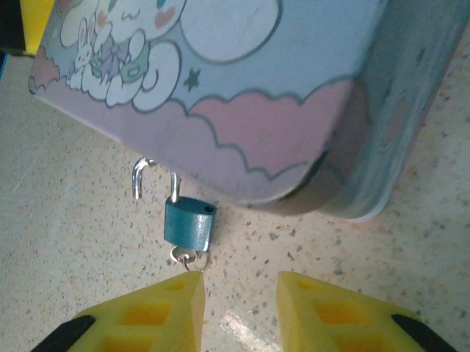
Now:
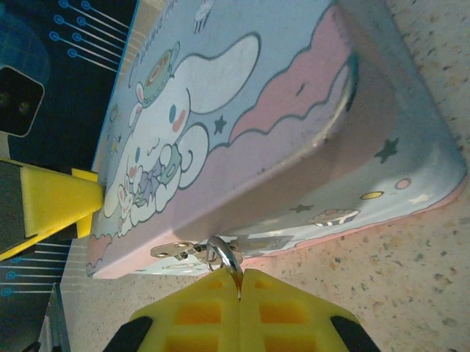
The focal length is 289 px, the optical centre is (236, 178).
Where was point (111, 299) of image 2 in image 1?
[29, 221]
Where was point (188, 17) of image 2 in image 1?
out of view
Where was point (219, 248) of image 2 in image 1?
moved
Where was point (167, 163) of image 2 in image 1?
moved
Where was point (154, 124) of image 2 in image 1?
out of view
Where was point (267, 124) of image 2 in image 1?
moved
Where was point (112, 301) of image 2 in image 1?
[31, 222]
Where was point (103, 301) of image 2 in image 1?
[17, 226]
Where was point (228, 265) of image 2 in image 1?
moved
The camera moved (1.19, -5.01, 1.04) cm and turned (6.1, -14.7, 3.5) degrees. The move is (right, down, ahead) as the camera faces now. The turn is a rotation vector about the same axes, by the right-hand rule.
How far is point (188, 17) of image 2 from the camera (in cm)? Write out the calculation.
Match in image 1: out of view, so can't triangulate
Estimated depth: about 11.6 cm
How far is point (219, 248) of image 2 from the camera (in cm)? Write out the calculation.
Match in image 1: it moved, so can't triangulate
Estimated depth: about 9.2 cm
